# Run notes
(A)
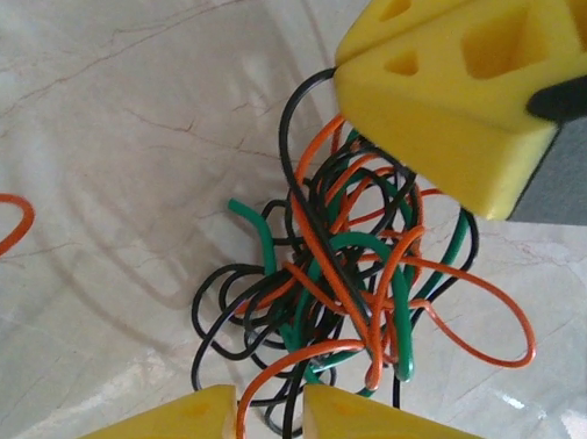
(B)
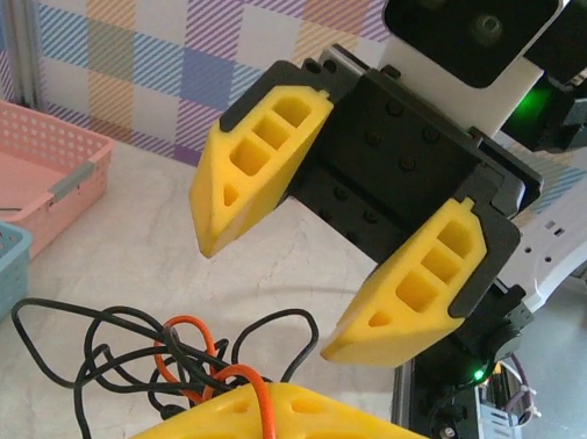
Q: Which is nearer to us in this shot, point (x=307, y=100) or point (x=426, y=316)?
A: Point (x=426, y=316).
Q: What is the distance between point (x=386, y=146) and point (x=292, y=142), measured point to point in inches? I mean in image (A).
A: Around 1.8 inches.
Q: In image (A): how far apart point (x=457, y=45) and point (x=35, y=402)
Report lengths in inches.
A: Around 4.3 inches.
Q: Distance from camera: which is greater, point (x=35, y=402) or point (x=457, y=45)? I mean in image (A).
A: Point (x=35, y=402).
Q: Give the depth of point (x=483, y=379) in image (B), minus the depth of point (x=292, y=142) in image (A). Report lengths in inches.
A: 13.9 inches.
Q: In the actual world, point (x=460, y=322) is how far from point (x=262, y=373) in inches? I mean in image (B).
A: Around 14.5 inches.
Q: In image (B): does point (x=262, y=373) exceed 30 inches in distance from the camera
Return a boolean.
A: False
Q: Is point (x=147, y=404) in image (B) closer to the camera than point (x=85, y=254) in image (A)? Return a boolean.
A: False
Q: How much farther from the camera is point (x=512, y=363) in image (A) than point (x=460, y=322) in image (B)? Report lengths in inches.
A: 2.3 inches.
